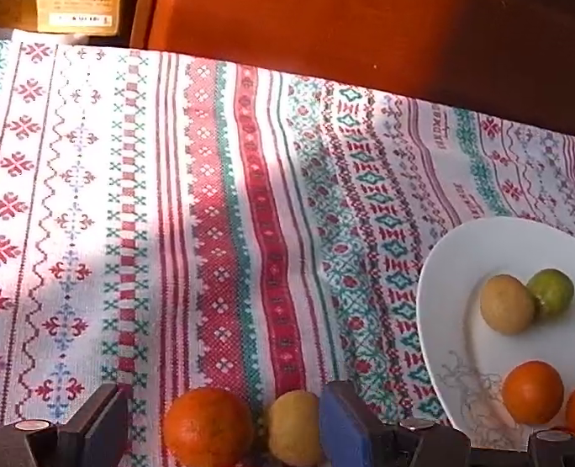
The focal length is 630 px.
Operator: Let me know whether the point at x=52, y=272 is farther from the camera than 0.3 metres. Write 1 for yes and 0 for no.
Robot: 0
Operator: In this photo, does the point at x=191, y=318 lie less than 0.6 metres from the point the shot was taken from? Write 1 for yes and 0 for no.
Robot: 1
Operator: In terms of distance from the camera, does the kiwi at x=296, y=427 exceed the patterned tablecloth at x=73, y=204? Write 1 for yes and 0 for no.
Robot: 0
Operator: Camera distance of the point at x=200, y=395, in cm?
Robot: ~21.4 centimetres
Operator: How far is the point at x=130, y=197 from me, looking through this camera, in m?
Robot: ~0.299 metres
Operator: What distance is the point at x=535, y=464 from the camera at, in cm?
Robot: ~8.3 centimetres
